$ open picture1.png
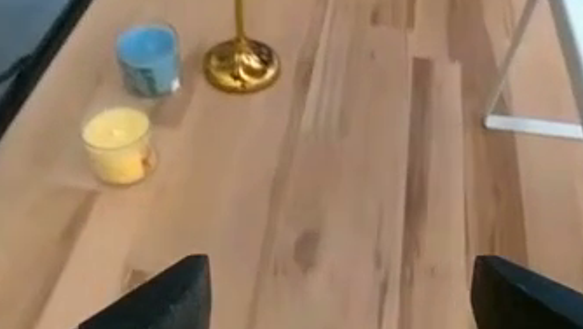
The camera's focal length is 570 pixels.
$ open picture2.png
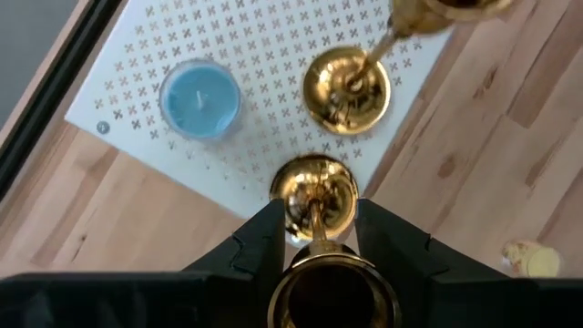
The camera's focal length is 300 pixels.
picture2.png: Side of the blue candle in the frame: left.
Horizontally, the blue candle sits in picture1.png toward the left.
